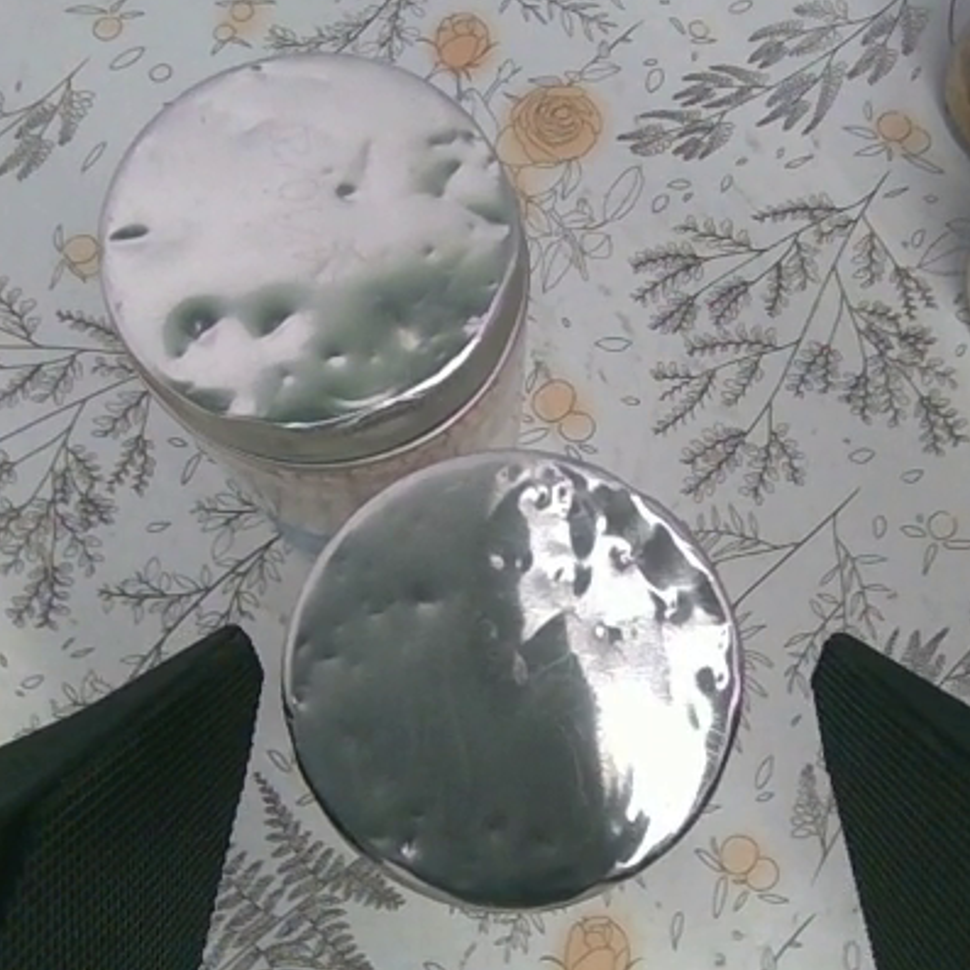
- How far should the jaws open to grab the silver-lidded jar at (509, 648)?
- 55 mm
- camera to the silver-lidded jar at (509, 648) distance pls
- 126 mm
